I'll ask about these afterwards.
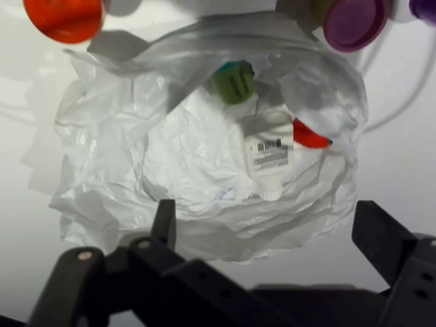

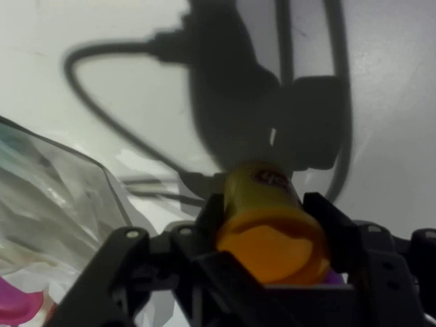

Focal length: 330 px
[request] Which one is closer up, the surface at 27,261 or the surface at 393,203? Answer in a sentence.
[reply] The surface at 27,261 sits closer.
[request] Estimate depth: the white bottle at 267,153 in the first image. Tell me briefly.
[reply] Depth: 383 mm.
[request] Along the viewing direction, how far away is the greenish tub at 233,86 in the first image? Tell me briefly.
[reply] Looks like 313 mm.
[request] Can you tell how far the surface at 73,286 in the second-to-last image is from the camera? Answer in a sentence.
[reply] Its depth is about 92 mm.
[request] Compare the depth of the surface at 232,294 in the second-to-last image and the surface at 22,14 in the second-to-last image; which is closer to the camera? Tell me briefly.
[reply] Looks like the surface at 232,294 in the second-to-last image.
